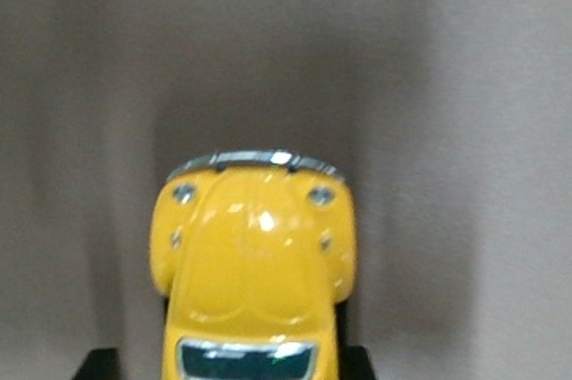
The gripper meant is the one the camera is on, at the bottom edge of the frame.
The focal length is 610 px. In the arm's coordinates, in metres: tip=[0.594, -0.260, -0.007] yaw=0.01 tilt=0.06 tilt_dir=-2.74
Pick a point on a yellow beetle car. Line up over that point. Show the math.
Yellow beetle car: pixel (253, 228)
Going straight down, the gripper lands at: (229, 372)
Error right in the picture ≈ 0.010 m
Error up in the picture ≈ 0.049 m
Picture right, in the arm's axes = (cos(yaw), sin(yaw)) = (cos(0.01), sin(0.01)) = (1.000, 0.010)
Picture up, in the arm's axes = (-sin(yaw), cos(yaw)) = (-0.010, 1.000)
Move = error right × picture right + error up × picture up = 0.010 × (1.000, 0.010) + 0.049 × (-0.010, 1.000) = (0.010, 0.049) m
Target = tip + move = (0.594, -0.260) + (0.010, 0.049) = (0.604, -0.211) m
Distance to move = √(0.010² + 0.049²) = 0.050 m
Already lined up (within 0.02 m)? 0.050 ≥ 0.02, so no
